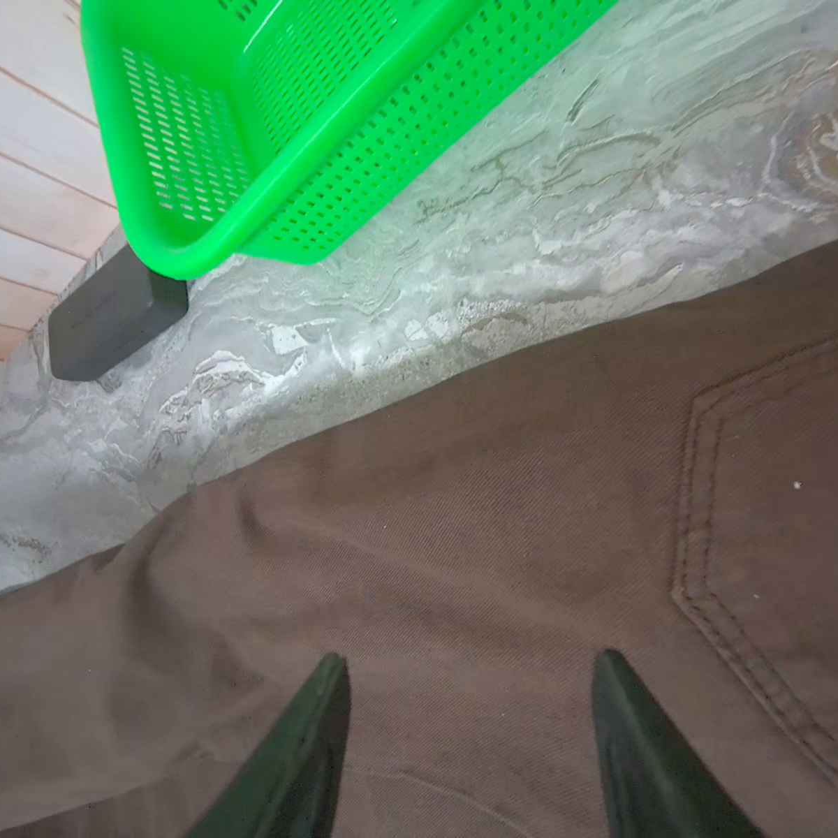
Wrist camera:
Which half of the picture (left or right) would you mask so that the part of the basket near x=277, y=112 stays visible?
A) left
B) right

B)

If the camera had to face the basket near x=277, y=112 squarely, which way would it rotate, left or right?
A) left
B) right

A)

